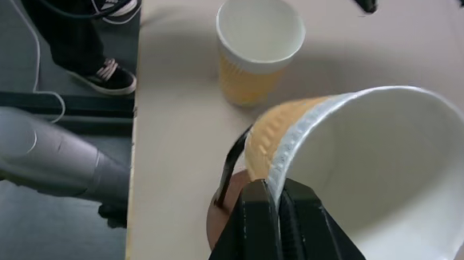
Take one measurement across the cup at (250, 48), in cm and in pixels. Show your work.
True span ≈ 6.7 cm
Edge pixels: (219, 48), (299, 48)
Span in the image = 299 − 219 = 80 px
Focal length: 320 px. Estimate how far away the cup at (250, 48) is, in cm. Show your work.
Depth = focal length × true span / span in the image = 320 × 6.7 / 80 = 26.8 cm
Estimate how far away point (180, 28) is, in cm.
35.2
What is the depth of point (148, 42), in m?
0.339
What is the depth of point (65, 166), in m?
0.451
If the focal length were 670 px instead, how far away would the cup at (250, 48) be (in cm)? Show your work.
Depth = focal length × true span / span in the image = 670 × 6.7 / 80 = 56.1 cm
